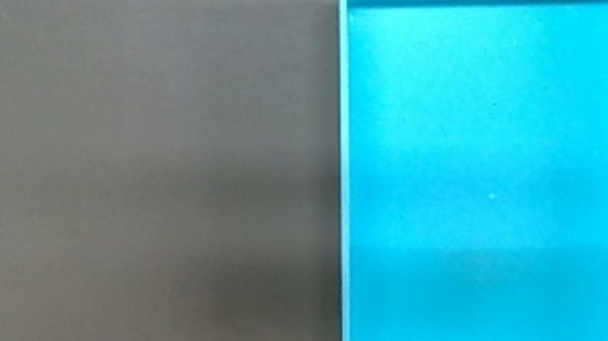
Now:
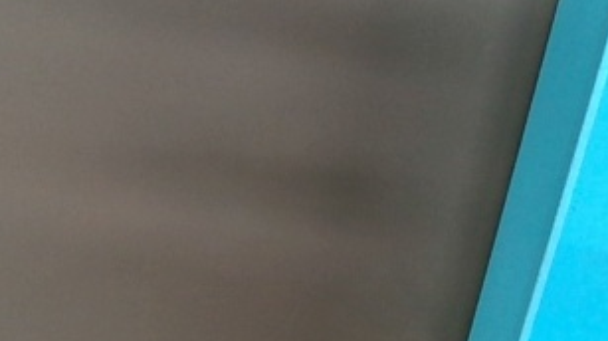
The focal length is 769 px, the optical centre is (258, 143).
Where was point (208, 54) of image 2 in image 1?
[92, 142]
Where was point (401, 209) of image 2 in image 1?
[265, 241]
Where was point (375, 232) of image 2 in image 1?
[249, 264]
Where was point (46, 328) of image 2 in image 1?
out of view
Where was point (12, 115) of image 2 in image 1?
out of view
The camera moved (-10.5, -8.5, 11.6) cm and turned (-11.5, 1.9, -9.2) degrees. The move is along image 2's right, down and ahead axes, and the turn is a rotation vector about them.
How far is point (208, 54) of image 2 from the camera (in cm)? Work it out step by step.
In image 1: (92, 142)
Lens distortion: small
Corrected for the turn = (92, 142) rotated by (11.5, -1.9, 9.2) degrees = (76, -44)
Disparity in x = 76 - 208 = -132 px
Pixels from centre = 76 - 258 = -182 px
Depth = (focal length * move right - pixels from centre * move ahead) / disparity = (769 * (-10.5) - (-182) * 11.6) / (-132) = (-8074.5 - (-2111.2)) / (-132) = -5963.3 / (-132) = 45.2 cm
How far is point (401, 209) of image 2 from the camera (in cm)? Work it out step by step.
In image 1: (265, 241)
Lens distortion: small
Corrected for the turn = (265, 241) rotated by (11.5, -1.9, 9.2) degrees = (236, 84)
Disparity in x = 236 - 401 = -165 px
Pixels from centre = 236 - 258 = -22 px
Depth = (focal length * move right - pixels from centre * move ahead) / disparity = (769 * (-10.5) - (-22) * 11.6) / (-165) = (-8074.5 - (-255.2)) / (-165) = -7819.3 / (-165) = 47.4 cm
